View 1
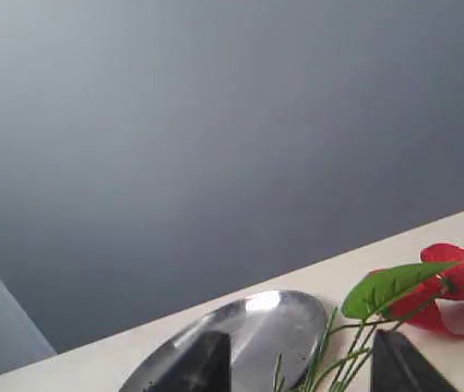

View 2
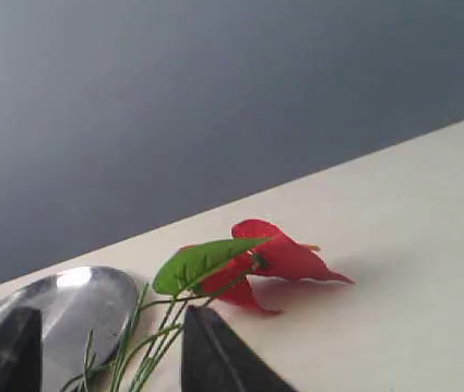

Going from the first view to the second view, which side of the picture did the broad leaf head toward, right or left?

left

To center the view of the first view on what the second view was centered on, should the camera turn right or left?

right

